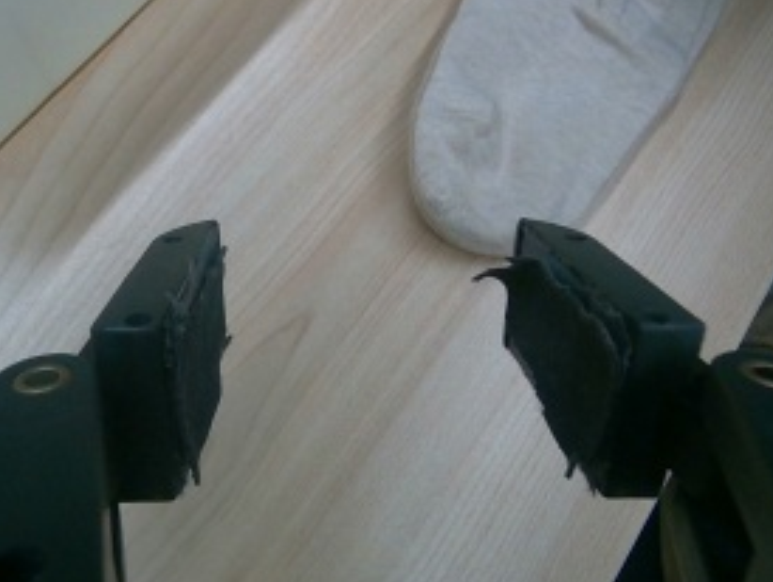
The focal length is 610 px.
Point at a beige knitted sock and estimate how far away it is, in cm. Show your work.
Position in the image: (588, 15)
Edges: (452, 22), (654, 123)
Size in pixels = sqrt((654 - 452)**2 + (123 - 22)**2) = 226 px
Real size ~ 8.6 cm
Depth = focal length * real size / size in pixels = 610 * 8.6 / 226 = 23.2 cm
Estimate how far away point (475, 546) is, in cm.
18.7
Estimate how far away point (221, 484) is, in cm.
18.5
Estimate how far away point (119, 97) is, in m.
0.215
